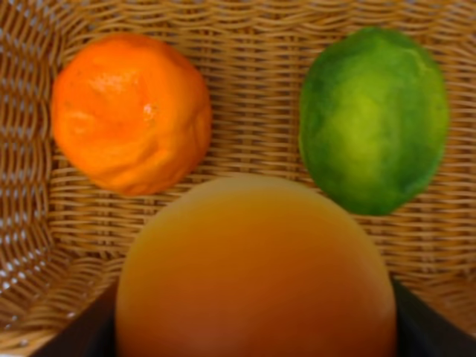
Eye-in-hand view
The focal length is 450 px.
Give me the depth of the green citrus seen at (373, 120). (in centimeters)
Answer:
18.6
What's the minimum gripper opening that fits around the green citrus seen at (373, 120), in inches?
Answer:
2.5
